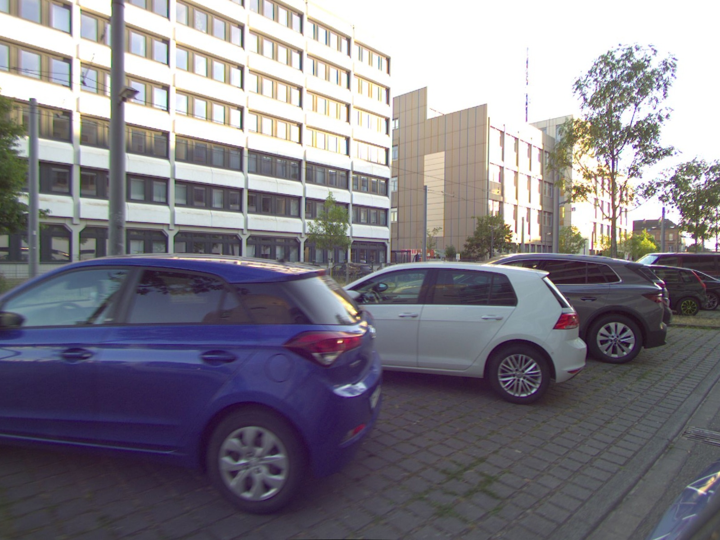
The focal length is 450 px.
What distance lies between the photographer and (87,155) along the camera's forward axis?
1068 inches

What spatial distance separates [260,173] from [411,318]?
33.6 m

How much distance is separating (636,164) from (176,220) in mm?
28037

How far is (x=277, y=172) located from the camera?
3798 cm

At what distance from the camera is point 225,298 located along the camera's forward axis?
2.80m

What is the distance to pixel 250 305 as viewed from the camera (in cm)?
282

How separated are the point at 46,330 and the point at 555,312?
182 inches

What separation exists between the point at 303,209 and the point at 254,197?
15.8 feet

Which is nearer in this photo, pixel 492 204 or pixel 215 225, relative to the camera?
pixel 215 225

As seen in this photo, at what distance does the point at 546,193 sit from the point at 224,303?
75.7m

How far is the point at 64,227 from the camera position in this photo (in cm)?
2670

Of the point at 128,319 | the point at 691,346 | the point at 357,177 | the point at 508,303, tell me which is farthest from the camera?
the point at 357,177

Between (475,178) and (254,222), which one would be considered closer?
(254,222)

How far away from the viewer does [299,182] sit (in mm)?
39268

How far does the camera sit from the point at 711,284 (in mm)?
13586

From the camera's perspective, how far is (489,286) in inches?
199

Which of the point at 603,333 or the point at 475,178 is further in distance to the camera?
the point at 475,178

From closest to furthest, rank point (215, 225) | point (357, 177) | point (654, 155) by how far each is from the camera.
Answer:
point (654, 155), point (215, 225), point (357, 177)

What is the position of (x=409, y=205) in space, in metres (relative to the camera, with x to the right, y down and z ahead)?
(7.29, -9.23, 66.79)

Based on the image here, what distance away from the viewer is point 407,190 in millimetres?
67094

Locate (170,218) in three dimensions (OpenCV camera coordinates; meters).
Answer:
(-13.44, -3.48, 31.06)

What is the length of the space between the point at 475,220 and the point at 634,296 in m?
54.0

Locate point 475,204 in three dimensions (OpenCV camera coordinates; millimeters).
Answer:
(15128, -8281, 59315)
